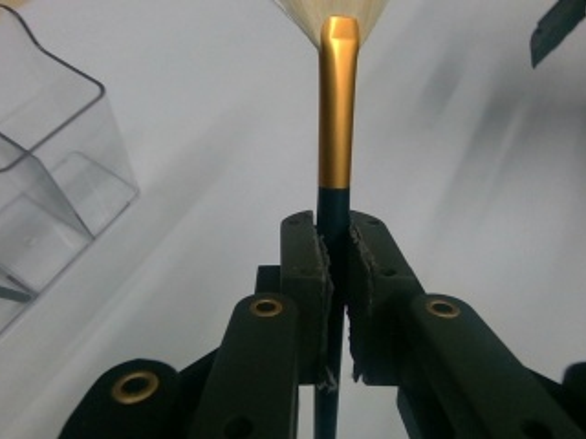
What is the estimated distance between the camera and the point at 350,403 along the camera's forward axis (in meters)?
0.211

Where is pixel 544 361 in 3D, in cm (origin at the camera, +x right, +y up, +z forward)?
(15.2, -8.6, 23.7)

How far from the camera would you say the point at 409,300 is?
0.074 m

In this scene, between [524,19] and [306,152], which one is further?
[524,19]

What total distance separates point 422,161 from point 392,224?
0.205 feet

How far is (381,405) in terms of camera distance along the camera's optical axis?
0.698 ft

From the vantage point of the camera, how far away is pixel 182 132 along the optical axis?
27.9 centimetres

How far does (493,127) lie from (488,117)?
10mm

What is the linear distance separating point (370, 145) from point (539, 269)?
5.69 inches

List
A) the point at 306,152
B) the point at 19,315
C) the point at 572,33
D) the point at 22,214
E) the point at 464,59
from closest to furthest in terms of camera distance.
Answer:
the point at 22,214 < the point at 19,315 < the point at 306,152 < the point at 464,59 < the point at 572,33

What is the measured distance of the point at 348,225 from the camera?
10.0 centimetres

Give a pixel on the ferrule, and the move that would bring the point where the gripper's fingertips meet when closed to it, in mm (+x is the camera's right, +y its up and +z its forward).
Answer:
(337,110), offset (0, 31, -27)

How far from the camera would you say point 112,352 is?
207mm

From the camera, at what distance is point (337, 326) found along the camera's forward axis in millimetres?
95

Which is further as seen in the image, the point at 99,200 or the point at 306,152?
the point at 306,152

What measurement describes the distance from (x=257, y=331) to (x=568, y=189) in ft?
1.078

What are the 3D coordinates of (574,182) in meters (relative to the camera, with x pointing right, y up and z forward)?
(0.222, 0.030, 0.310)

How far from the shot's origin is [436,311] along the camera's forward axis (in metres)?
0.069
